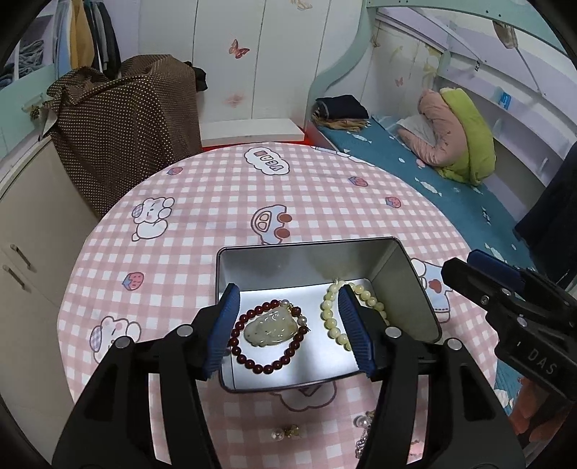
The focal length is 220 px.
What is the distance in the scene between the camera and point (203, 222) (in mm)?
248

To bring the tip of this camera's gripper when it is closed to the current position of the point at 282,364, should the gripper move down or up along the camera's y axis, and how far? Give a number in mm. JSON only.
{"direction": "down", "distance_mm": 70}

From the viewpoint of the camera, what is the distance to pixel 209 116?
1.22 m

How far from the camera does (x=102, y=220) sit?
230mm

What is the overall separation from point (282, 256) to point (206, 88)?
4.185 ft

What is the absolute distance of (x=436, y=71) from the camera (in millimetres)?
1213

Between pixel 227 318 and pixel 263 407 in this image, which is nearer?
pixel 227 318

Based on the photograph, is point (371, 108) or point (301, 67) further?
point (371, 108)

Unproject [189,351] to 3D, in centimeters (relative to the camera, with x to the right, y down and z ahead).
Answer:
(-3.6, 4.3, 6.6)

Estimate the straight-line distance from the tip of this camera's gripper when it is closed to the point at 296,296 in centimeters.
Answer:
7.2

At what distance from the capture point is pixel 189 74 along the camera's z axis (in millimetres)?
712

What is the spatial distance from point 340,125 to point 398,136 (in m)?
0.47

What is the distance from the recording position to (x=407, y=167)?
3.436ft

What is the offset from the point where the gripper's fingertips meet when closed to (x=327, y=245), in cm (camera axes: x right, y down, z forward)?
(2.8, -2.5, 3.0)

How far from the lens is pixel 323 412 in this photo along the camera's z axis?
12.9cm

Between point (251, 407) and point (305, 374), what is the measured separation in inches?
2.03

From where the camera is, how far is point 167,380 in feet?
0.16

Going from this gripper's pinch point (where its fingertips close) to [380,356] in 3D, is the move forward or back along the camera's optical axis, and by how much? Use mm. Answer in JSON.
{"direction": "back", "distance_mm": 65}

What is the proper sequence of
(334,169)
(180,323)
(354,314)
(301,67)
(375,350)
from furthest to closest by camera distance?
(301,67)
(334,169)
(180,323)
(354,314)
(375,350)

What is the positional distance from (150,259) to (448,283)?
0.873ft

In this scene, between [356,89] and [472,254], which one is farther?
[356,89]

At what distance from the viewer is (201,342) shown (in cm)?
7.1

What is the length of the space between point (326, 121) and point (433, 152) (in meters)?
0.69

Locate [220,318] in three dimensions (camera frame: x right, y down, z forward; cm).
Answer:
(-3.0, 3.8, 8.8)

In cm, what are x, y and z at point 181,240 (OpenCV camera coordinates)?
(-12.0, 0.9, 22.7)

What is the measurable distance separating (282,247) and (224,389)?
0.10m

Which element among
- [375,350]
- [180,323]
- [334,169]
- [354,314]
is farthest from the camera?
[334,169]
